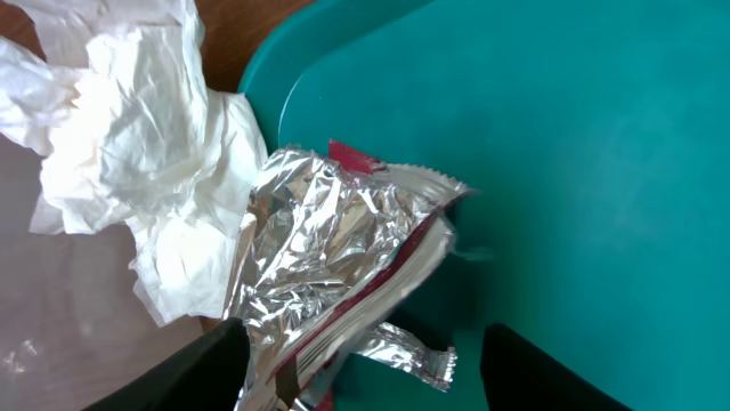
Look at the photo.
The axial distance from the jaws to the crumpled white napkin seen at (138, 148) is 6 cm.
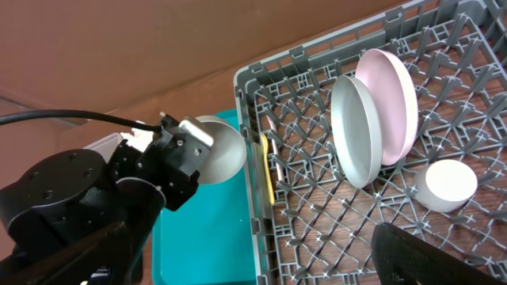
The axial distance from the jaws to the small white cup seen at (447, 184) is 22 cm.
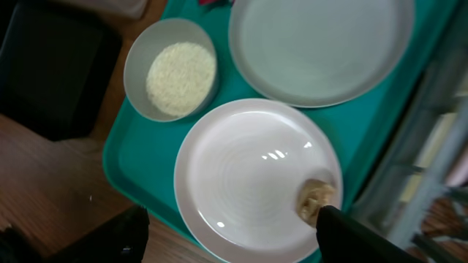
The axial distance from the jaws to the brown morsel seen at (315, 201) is 12 cm.
